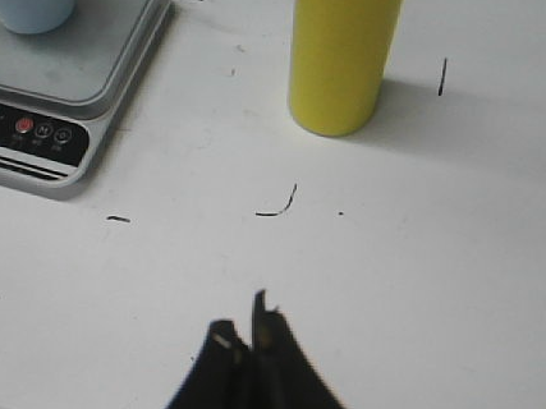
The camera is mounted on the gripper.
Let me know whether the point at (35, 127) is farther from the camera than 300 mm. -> Yes.
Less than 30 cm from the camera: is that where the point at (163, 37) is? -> No.
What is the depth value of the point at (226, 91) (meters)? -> The depth is 0.471 m.
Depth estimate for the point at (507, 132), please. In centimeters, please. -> I'd say 46.1 cm.
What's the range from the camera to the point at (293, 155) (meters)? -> It's roughly 0.445 m from the lens.
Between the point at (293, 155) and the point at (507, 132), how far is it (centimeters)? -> Looks like 15.4 cm.
